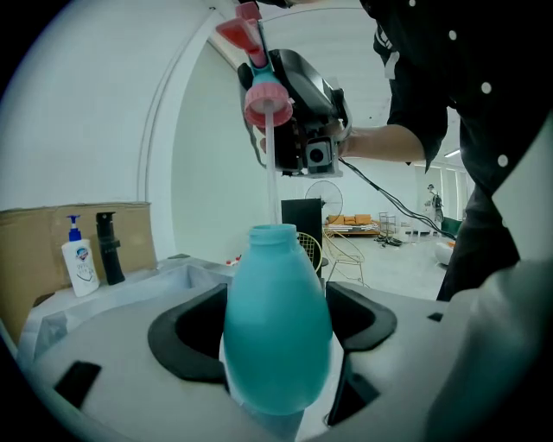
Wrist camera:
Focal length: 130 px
Question: Camera-to-teal bottle at (278,259) range? Report lengths in metres.
Answer: 0.06 m

Question: From this vantage point, how far off is point (235,153)? Report lengths in metres.
Answer: 1.16 m

Question: Find the depth of point (394,240). Report lengths in metres.
Answer: 2.92 m

Question: Please determine how far apart point (388,173) and the teal bottle at (278,259) are. Report lengths in metres.
Answer: 5.62 m

Question: Of point (238,116) and point (375,238), which sits deeper in the scene?
Answer: Point (375,238)

Question: Depth estimate for point (174,116), please. Report lengths in metres.
Answer: 0.38 m

